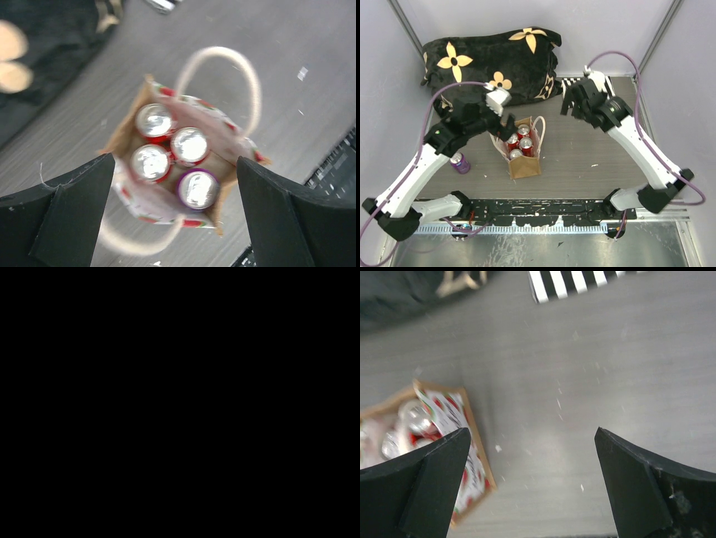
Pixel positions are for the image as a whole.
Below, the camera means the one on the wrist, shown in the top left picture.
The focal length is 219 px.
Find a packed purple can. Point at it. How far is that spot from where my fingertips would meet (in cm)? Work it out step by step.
Where the fingertips would meet: pixel (174, 159), depth ≈ 14.9 cm
Packed purple can: pixel (198, 189), depth ≈ 31.9 cm
Forward = object depth − fingertip depth = 31.9 − 14.9 = 17.0 cm
Right of the fingertips ≈ 3.2 cm
Down from the fingertips ≈ 6.3 cm
Straight-line distance = √(forward² + right² + down²) = √(17.0² + 3.2² + 6.3²) = 18.4 cm
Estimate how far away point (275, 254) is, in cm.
9.1
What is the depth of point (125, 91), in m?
0.47
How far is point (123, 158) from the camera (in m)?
0.37
